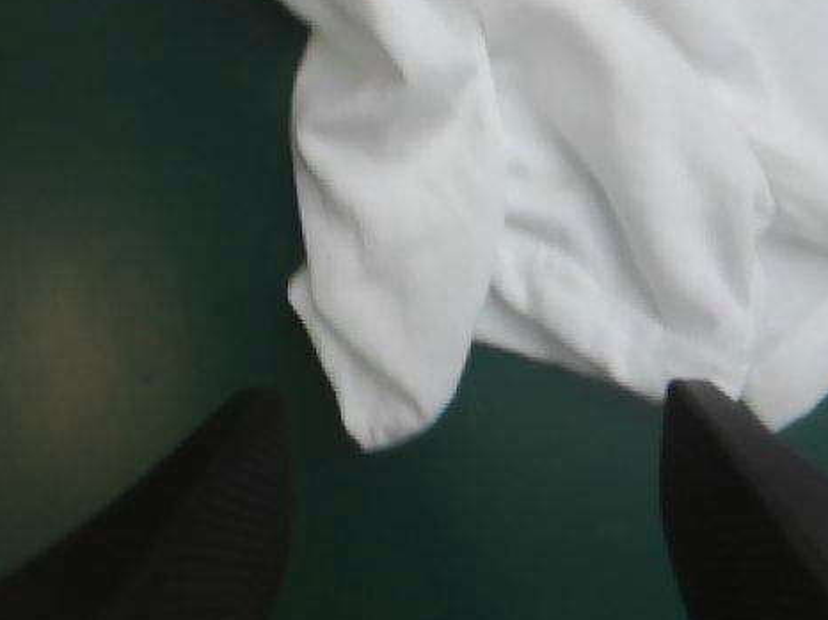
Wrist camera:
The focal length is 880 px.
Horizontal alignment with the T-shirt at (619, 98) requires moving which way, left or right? I'm going with right.
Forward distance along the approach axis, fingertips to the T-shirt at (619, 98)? 13.6 cm.
